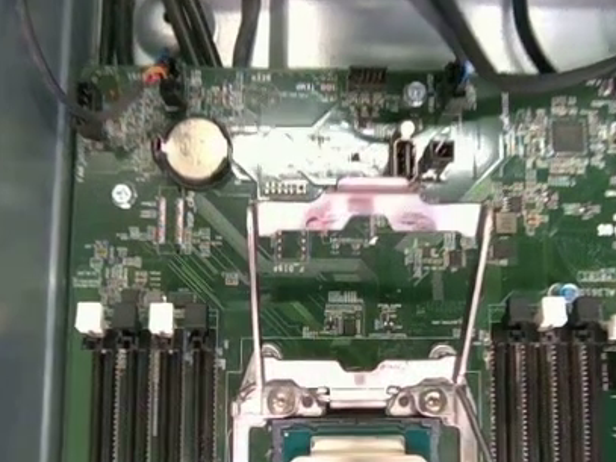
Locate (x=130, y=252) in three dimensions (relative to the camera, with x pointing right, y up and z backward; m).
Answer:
(-0.056, -0.007, -0.193)

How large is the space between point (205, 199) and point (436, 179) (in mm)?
76

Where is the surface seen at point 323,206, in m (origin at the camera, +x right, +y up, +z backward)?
(0.004, 0.006, -0.150)

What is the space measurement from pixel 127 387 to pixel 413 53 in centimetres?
15.1

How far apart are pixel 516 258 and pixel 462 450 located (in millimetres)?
64

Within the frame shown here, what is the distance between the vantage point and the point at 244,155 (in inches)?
7.86

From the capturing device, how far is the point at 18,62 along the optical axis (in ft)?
0.55

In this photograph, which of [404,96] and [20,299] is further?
[404,96]

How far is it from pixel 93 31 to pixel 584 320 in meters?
0.19

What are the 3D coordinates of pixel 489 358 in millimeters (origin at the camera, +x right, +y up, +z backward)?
(58, -40, -186)

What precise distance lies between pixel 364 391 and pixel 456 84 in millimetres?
100

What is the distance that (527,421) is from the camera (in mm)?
181

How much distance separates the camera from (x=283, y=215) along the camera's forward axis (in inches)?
5.94

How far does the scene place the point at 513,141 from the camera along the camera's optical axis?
0.661 ft

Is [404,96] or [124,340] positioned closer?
[124,340]

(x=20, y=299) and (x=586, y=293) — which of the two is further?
(x=586, y=293)

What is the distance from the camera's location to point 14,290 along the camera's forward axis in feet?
0.53

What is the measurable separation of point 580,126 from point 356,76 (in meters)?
0.08

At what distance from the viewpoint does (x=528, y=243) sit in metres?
0.20

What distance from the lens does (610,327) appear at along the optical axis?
174mm

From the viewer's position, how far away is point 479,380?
0.607 ft
